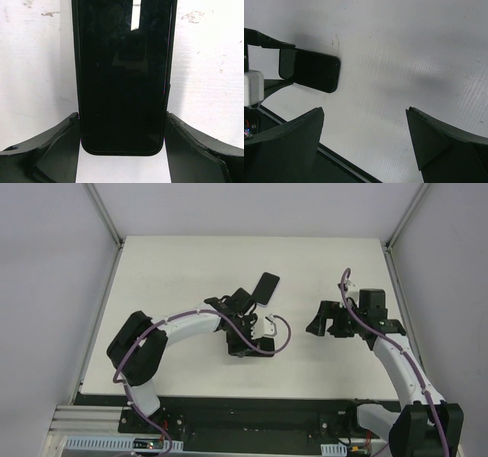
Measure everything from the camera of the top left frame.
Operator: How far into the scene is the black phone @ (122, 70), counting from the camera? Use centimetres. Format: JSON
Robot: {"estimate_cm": 12.8}
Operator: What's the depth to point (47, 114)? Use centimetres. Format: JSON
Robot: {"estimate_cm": 17.6}
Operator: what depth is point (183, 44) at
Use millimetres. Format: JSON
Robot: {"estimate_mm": 140}
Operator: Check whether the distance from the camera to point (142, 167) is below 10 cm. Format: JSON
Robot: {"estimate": false}
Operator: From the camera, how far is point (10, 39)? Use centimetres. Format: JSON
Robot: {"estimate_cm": 14.8}
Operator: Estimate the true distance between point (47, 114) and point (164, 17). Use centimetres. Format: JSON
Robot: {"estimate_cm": 14.5}
